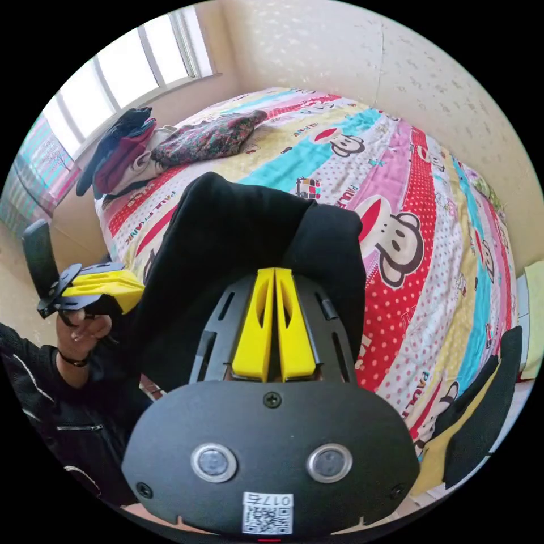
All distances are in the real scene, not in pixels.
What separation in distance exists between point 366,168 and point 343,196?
0.17 m

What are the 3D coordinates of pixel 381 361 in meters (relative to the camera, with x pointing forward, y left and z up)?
(0.181, -0.162, -0.124)

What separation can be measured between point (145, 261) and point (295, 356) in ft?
1.12

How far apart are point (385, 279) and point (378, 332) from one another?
91 millimetres

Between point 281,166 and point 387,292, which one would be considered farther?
point 281,166

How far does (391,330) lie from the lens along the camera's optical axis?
198 mm

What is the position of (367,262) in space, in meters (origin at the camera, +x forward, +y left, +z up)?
(0.243, -0.164, 0.025)

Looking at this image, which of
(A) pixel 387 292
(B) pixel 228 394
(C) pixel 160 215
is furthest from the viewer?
(C) pixel 160 215

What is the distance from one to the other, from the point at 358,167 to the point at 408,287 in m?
0.34

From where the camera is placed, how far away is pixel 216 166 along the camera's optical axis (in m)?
0.35

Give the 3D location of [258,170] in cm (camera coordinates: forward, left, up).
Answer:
(33.0, 3.3, 25.7)

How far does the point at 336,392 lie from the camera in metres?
0.04

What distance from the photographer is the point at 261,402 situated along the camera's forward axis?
0.04 metres

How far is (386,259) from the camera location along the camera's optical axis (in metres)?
0.24

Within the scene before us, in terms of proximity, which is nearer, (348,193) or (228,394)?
(228,394)

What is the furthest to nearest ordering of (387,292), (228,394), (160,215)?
(160,215), (387,292), (228,394)

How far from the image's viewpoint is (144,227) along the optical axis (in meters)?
0.29

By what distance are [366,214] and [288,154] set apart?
0.860 feet

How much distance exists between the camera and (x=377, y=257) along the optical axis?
24.4 centimetres

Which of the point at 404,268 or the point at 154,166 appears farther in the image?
the point at 154,166

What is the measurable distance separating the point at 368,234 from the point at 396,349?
210 millimetres

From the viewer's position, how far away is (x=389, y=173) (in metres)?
0.33

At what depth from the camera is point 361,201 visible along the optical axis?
0.982 feet
